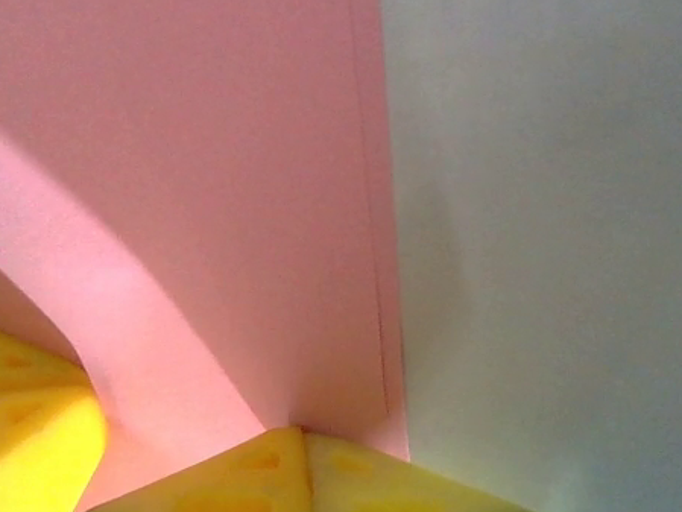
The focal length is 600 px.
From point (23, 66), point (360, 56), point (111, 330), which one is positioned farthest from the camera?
point (111, 330)

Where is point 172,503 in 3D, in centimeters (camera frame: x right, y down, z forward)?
(-1.9, 2.8, 6.7)

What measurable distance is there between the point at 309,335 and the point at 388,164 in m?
0.027

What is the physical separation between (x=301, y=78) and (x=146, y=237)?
36 millimetres

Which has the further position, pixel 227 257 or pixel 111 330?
pixel 111 330

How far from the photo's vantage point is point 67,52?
0.237 feet

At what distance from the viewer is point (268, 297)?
78 millimetres

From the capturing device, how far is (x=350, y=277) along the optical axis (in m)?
0.070

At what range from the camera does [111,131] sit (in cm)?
7.6

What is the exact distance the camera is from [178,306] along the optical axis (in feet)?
0.289

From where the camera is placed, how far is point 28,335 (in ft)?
0.388

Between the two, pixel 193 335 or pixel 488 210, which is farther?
pixel 193 335

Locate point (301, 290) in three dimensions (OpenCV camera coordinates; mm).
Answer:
(-5, 4, 75)

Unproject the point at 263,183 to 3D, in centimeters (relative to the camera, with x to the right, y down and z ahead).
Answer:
(-0.9, -0.8, 6.9)

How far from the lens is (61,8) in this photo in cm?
6.9

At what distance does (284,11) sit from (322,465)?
0.055 m

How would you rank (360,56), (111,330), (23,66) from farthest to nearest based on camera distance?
1. (111,330)
2. (23,66)
3. (360,56)

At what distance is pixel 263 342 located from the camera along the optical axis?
8.3 centimetres

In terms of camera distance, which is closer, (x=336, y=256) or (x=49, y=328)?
(x=336, y=256)

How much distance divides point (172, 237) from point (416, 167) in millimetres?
37

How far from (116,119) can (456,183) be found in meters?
0.044

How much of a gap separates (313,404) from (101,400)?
0.055 m

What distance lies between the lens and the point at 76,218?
89 mm
